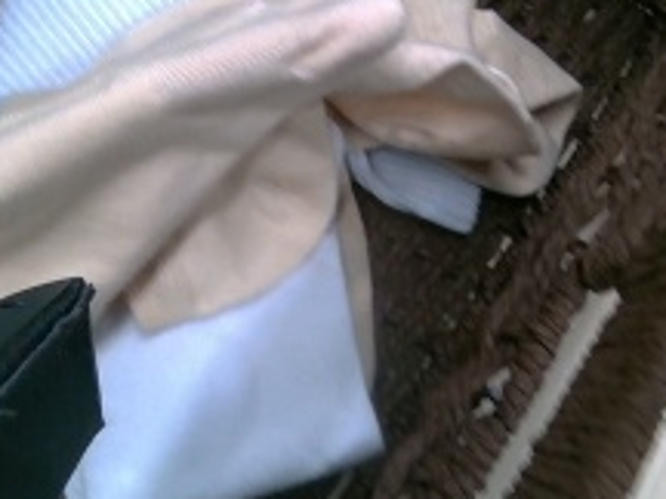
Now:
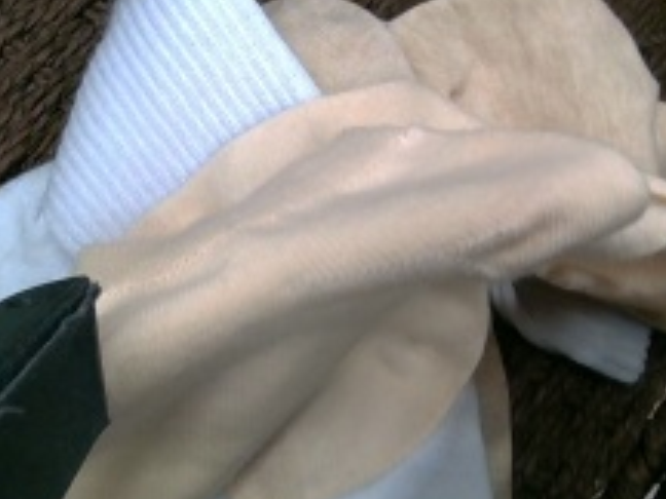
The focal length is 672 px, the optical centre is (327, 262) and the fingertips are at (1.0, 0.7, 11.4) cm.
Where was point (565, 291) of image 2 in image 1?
[402, 151]
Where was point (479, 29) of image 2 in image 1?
out of view
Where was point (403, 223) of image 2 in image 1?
[236, 42]
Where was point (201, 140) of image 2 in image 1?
[101, 32]
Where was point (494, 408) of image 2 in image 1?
[354, 250]
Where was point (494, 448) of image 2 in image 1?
[355, 280]
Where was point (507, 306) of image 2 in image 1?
[362, 173]
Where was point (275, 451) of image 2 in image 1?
[168, 266]
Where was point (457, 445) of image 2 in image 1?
[322, 272]
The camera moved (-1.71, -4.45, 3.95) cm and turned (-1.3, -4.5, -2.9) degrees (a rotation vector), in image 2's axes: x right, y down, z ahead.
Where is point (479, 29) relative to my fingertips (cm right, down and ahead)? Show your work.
Match in image 1: out of view, so can't triangulate
Depth by eye ~ 17.9 cm
Right of the camera = (x - centre x) * depth / focal length = (479 - 327) * 17.9 / 672 = 4.0 cm
Down from the camera = (y - centre y) * depth / focal length = (29 - 262) * 17.9 / 672 = -6.2 cm
From the fingertips = (right, down, depth) - fingertips = (4.0, -6.2, 17.9) - (1.0, 0.7, 11.4) = (3.0, -6.9, 6.5) cm
Between the fingers? no
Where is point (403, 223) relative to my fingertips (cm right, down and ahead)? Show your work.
Match in image 1: (236, 42)
Lens distortion: small
Corrected for the turn = (236, 42) rotated by (1.3, 4.5, 2.9) degrees = (300, 24)
Shift in y = 24 - 223 = -199 px
Pixels from centre = 24 - 262 = -238 px
Depth = (focal length * move down - pixels from centre * move ahead) / shift = (672 * (-4.45) - (-238) * 3.95) / (-199) = (-2990.4 - (-940.1)) / (-199) = -2050.3 / (-199) = 10.3 cm
Right of the camera = (x - centre x) * depth / focal length = (403 - 327) * 10.3 / 672 = 1.2 cm
Down from the camera = (y - centre y) * depth / focal length = (223 - 262) * 10.3 / 672 = -0.6 cm
From the fingertips = (right, down, depth) - fingertips = (1.2, -0.6, 10.3) - (1.0, 0.7, 11.4) = (0.2, -1.3, -1.1) cm
Between the fingers? maybe
